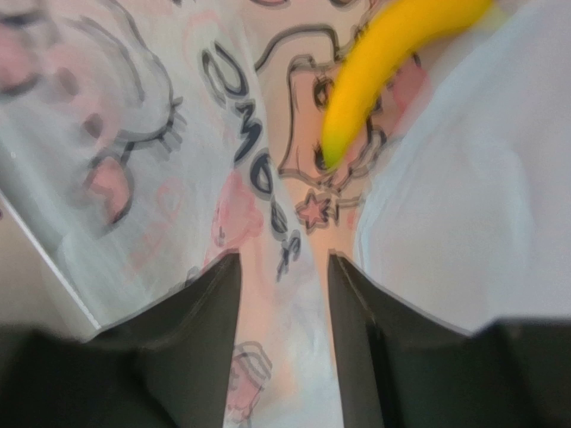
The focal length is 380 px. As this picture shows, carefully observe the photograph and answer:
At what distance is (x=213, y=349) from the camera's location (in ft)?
0.30

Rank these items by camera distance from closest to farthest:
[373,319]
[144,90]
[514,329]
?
[514,329] < [373,319] < [144,90]

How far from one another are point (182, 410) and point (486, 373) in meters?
0.05

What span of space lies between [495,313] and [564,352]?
1.106 feet

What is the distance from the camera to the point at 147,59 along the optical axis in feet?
1.03

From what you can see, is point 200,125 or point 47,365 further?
point 200,125

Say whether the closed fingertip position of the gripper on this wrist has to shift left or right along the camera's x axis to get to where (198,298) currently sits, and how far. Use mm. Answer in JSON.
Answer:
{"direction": "left", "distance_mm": 21}

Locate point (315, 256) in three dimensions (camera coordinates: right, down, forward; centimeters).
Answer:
(2.8, 4.0, 36.4)

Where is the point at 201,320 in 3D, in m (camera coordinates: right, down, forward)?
(-0.018, 0.023, 0.083)

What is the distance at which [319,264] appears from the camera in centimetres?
36.6

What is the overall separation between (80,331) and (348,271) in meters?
0.50

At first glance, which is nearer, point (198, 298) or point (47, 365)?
point (47, 365)

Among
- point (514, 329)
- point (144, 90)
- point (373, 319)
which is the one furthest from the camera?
point (144, 90)

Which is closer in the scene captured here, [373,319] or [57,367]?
[57,367]

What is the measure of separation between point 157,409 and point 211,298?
3.7 cm

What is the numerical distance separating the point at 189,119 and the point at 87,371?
0.31 m

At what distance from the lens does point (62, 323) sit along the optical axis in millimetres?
504

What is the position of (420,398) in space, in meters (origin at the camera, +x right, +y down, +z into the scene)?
(0.018, 0.025, 0.052)

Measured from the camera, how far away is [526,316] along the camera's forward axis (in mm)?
312

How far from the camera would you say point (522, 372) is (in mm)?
31

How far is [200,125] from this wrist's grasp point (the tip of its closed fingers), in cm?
21.6

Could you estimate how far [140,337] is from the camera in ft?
0.22

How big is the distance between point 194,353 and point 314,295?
309 mm

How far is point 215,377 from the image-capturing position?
9.4 cm

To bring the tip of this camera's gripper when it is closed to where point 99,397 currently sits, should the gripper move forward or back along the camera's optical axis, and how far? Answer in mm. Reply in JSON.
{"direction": "back", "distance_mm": 105}

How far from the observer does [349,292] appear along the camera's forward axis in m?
0.10

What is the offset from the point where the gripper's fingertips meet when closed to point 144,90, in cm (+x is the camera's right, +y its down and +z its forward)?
(-11.9, -12.2, 17.3)
